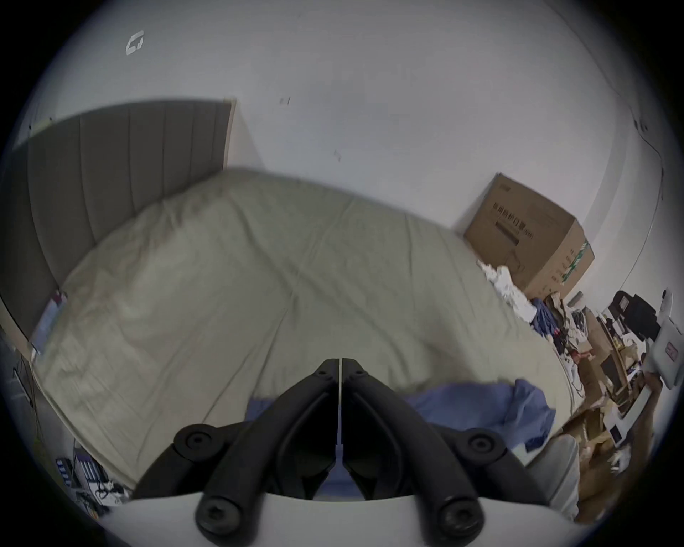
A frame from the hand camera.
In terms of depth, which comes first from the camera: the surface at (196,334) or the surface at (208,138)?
the surface at (196,334)
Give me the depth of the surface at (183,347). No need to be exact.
0.22 metres
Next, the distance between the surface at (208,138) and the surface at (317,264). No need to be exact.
0.78 metres
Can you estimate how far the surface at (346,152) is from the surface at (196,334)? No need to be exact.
0.99 metres
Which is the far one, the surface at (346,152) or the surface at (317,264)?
the surface at (346,152)
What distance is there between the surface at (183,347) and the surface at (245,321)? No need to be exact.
0.11 metres
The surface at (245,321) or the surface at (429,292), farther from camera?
the surface at (429,292)
